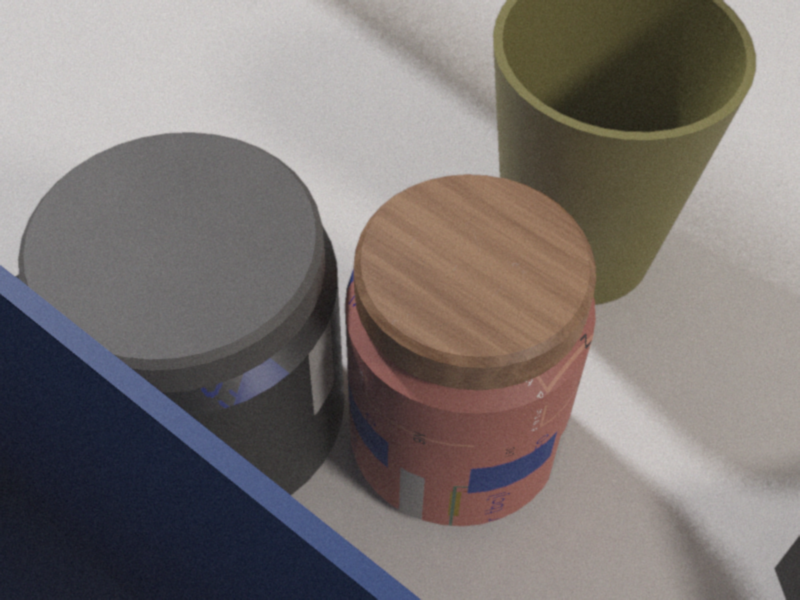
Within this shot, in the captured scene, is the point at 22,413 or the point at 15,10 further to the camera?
the point at 15,10

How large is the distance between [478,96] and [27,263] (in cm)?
23.0

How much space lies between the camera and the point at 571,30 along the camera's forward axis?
37.7 centimetres

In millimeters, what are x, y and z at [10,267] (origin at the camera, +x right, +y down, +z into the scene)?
(-145, -12, 411)

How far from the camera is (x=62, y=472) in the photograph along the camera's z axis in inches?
10.77

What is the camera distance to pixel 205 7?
0.496 metres

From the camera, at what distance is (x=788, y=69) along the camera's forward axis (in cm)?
47.9

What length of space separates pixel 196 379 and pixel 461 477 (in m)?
0.084

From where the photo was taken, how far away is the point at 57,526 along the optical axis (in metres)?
0.343

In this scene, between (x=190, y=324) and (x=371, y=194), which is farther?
(x=371, y=194)

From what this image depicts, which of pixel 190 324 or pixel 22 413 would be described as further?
pixel 190 324

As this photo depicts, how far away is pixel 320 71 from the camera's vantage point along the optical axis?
474mm

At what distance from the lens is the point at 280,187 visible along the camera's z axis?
1.019 ft

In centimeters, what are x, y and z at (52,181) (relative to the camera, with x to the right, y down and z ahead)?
(-13.7, -4.7, 43.5)

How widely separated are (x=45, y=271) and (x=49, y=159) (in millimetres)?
164

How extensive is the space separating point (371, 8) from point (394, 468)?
24.8 cm

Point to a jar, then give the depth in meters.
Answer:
(203, 288), 0.290 meters

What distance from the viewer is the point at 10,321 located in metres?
0.205
